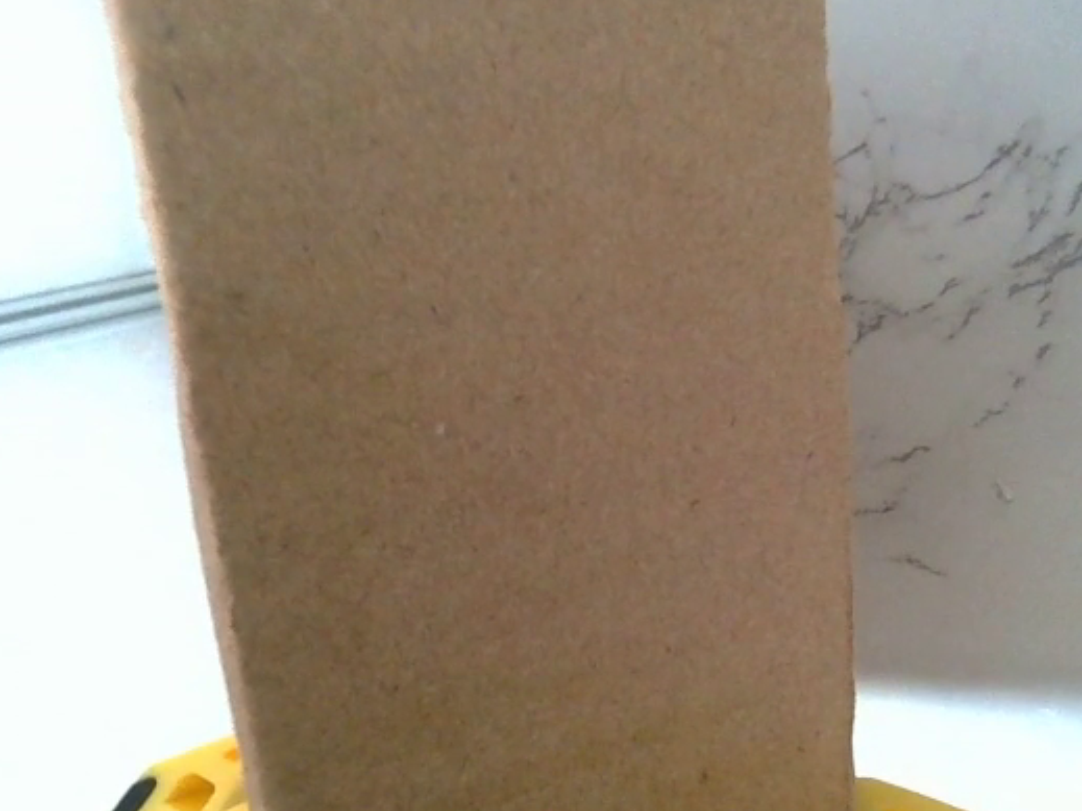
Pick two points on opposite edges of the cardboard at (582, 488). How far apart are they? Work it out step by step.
True size ~ 5.2 cm
Opposite edges: (197, 497), (845, 483)
Apparent size = sqrt((845 - 197)**2 + (497 - 483)**2) = 648 px
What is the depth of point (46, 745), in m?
0.695
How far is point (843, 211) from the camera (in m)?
0.134
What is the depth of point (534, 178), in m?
0.059
